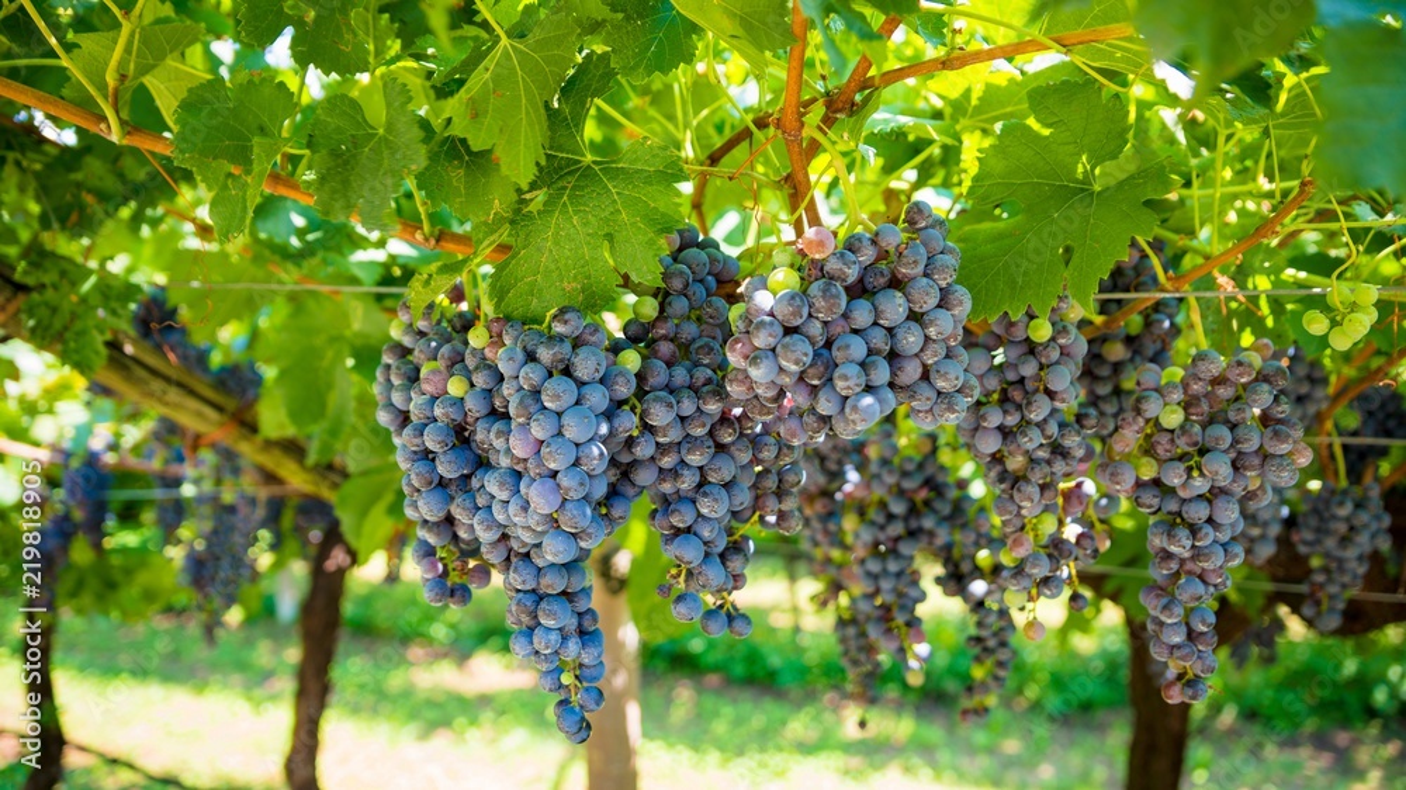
Q: How much does the bunch of blue grapes @ (560, 498) measure along its longest side (mm)? Digits only.
A: 223
Q: Give your best guess for how wide the large grape leaf @ (1058, 201) is. (in mm) Digits only.
A: 143
Q: What would you say the width of the grape stem @ (1209, 263) is (mm)? Digits only.
A: 7
Q: Find the distance between the hanging grape bunch @ (705, 439) and the large grape leaf @ (1058, 201). (in mm) Digits only.
A: 250
Q: Give me a length estimate for the hanging grape bunch @ (705, 439). (in mm) Digits only.
A: 221
